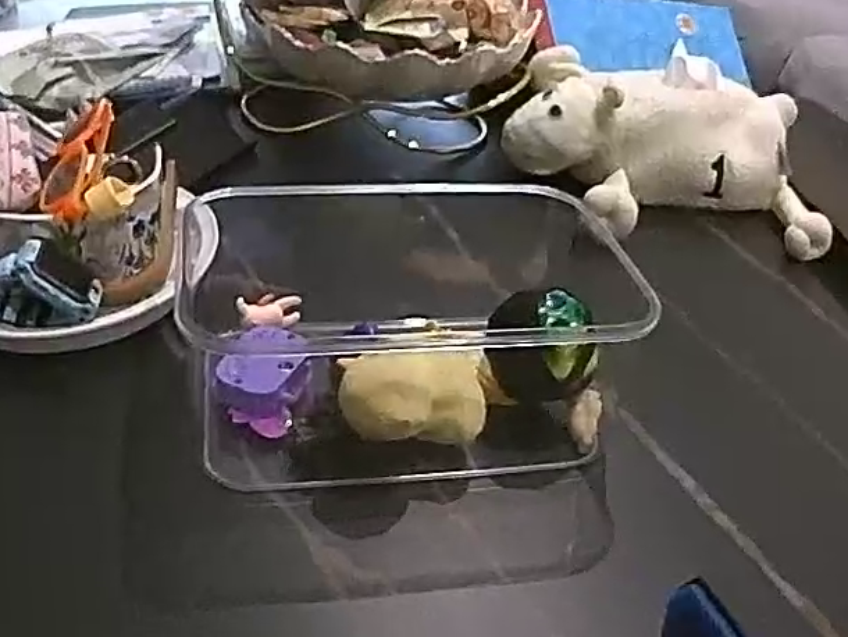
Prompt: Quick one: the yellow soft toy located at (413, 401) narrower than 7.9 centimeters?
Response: yes

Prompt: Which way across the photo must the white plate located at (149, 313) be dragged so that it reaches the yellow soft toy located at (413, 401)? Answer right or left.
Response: right

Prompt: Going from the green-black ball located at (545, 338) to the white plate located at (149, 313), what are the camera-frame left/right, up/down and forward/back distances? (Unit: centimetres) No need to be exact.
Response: left by 20 centimeters, up by 1 centimeter, forward by 14 centimeters

